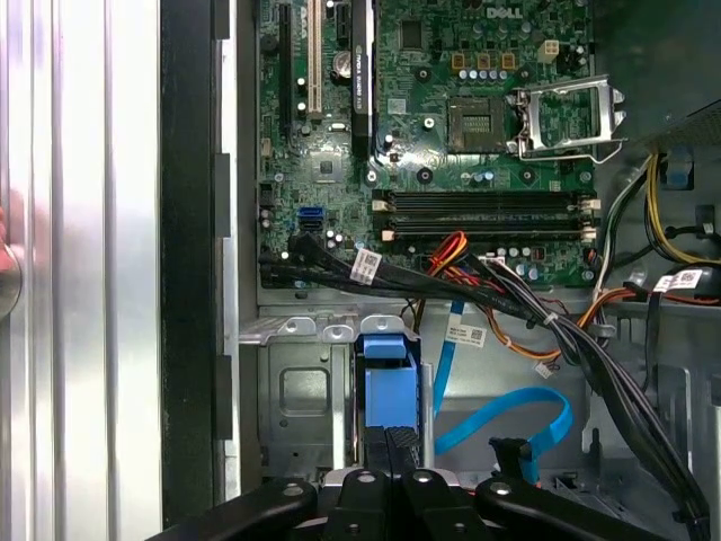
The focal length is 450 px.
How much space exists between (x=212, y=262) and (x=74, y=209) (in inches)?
9.47

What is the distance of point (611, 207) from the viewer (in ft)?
1.084

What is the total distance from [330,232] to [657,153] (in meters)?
0.238

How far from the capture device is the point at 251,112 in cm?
30.7

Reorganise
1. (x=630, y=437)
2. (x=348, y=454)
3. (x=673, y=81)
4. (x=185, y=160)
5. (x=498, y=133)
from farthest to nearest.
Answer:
(x=498, y=133), (x=673, y=81), (x=630, y=437), (x=348, y=454), (x=185, y=160)

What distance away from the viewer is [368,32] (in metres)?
0.255

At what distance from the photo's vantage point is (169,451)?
0.528 feet

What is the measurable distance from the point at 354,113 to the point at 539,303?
15.3cm

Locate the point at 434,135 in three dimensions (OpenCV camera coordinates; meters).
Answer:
(0.055, -0.101, 0.323)

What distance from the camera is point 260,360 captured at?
33.1 cm

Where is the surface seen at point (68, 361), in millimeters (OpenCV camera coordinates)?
(-220, 65, 336)

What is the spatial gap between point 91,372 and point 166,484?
0.720 ft

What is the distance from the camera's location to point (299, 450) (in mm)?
329

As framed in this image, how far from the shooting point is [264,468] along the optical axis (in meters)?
0.327

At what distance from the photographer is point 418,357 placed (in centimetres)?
19.1

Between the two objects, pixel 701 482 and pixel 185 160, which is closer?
pixel 185 160

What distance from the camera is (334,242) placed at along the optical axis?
1.019 ft

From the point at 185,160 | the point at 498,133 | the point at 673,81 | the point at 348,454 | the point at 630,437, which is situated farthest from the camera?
the point at 498,133

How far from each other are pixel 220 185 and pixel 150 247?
201 millimetres

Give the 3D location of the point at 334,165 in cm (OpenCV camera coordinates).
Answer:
(-1.7, -7.9, 32.1)

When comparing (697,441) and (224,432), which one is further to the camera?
(697,441)

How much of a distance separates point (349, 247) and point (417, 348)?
14.1 centimetres

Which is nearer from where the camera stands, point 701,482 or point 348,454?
point 348,454
